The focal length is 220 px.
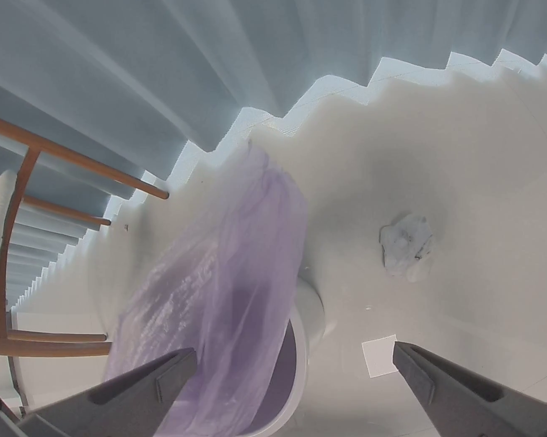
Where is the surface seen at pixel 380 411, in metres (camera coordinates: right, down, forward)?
(0.189, 0.346, 0.269)

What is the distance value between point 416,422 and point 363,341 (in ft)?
0.64

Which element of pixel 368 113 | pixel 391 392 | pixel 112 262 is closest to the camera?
pixel 391 392

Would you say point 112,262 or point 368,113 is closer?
point 368,113

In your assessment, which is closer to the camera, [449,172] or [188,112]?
[449,172]

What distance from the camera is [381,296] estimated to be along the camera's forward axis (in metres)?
0.35

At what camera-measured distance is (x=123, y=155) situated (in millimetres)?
495

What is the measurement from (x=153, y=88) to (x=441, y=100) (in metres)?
0.64

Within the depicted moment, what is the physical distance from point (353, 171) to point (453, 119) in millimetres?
282

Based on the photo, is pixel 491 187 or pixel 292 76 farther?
pixel 292 76

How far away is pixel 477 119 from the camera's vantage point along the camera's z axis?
0.36 meters

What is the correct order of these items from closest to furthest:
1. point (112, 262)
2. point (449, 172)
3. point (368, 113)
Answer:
point (449, 172) → point (368, 113) → point (112, 262)

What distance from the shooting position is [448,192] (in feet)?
1.15

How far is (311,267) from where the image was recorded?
1.381ft

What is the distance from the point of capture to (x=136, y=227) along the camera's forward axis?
597 millimetres

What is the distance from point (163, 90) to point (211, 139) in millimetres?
178

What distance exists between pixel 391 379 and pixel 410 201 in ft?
1.12

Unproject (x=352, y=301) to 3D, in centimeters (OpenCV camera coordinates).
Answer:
(14.8, 15.4, 37.0)

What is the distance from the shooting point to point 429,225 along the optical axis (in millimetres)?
354

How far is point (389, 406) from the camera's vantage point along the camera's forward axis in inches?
10.51

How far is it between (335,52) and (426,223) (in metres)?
0.42

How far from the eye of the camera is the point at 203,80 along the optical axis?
446 mm

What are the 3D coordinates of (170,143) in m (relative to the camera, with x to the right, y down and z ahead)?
(-0.285, -0.211, 0.571)
